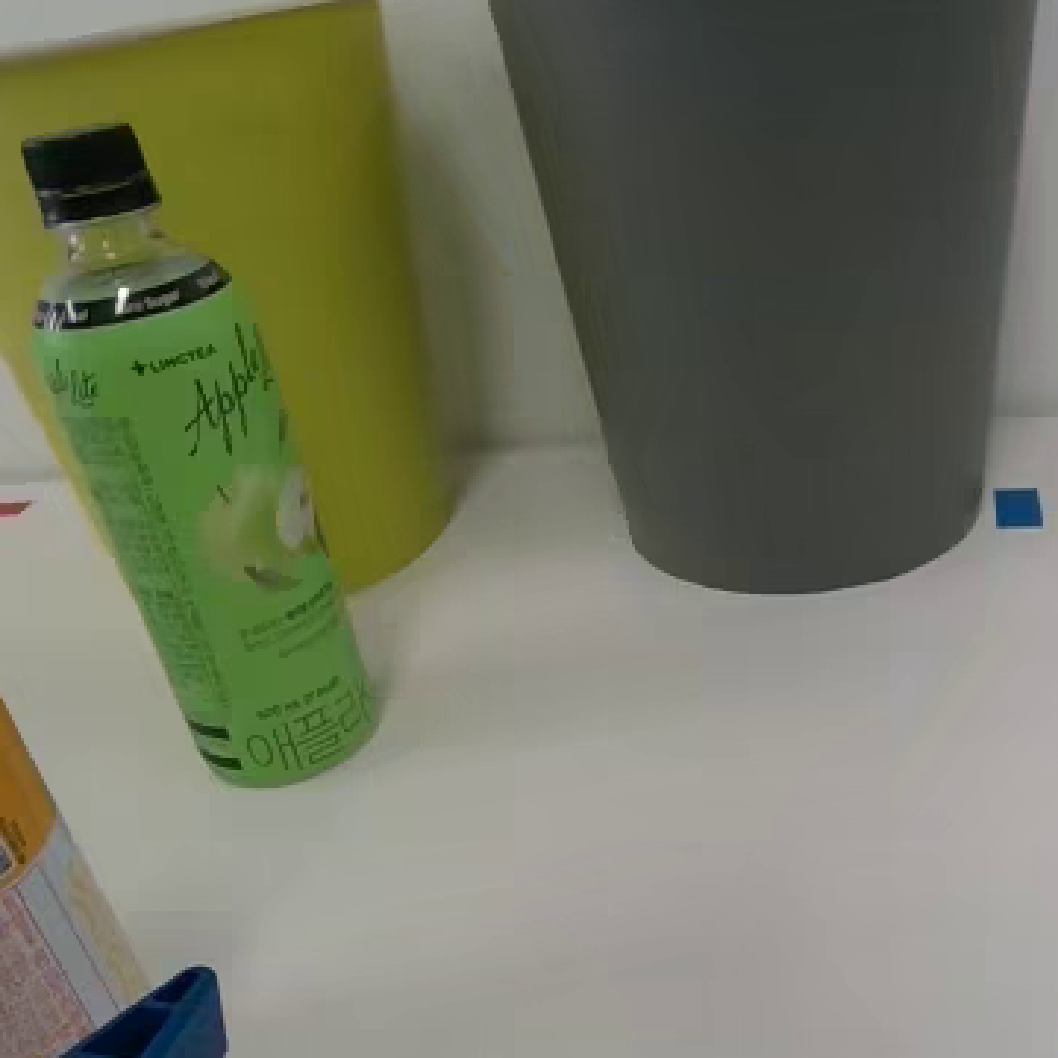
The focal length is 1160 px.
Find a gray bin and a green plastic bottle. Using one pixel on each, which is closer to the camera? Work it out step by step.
Gray bin: at (792, 242), depth ≈ 38.0 cm
Green plastic bottle: at (198, 483), depth ≈ 33.4 cm
Compare the depths: 33.4 < 38.0
Answer: green plastic bottle
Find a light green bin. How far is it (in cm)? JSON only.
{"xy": [304, 271], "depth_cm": 43.5}
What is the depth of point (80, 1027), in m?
0.25
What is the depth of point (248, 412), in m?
0.34
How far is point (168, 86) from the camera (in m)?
0.38
